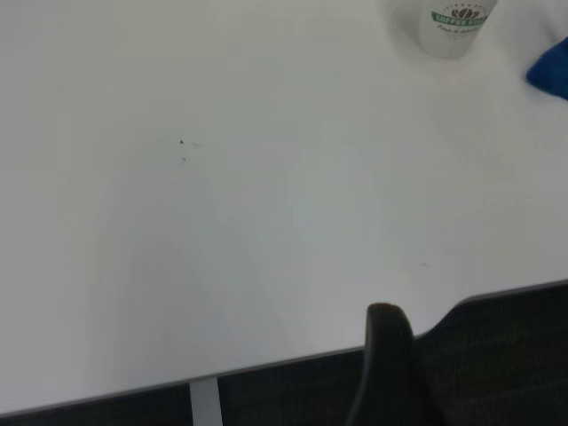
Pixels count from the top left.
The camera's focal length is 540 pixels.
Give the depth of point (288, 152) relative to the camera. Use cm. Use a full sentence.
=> Point (288, 152) lies at roughly 55.1cm from the camera.
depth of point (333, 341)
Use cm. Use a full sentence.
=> The distance from the camera to point (333, 341) comes out to 47.1cm.
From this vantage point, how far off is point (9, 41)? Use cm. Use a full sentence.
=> The range from the camera to point (9, 41) is 61.0cm.
